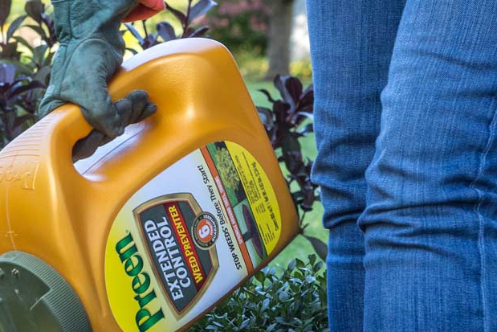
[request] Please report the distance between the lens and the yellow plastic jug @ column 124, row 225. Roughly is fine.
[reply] 42 inches
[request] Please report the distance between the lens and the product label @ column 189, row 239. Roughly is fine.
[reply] 44 inches
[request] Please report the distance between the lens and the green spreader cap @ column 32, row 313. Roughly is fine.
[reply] 41 inches
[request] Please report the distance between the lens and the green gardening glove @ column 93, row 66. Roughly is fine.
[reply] 43 inches
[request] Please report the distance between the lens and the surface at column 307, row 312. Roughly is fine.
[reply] 47 inches
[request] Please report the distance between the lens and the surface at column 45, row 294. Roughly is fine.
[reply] 40 inches
